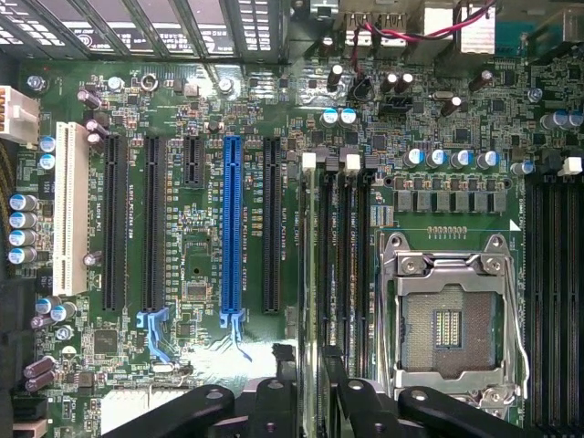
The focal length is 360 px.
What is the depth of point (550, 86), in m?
0.200
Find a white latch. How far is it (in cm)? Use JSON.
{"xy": [308, 161], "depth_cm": 17.5}
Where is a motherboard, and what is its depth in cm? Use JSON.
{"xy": [196, 246], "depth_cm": 19.1}
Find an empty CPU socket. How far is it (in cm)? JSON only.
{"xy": [453, 316], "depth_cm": 19.3}
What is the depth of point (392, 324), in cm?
19.2
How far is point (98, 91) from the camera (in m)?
0.191
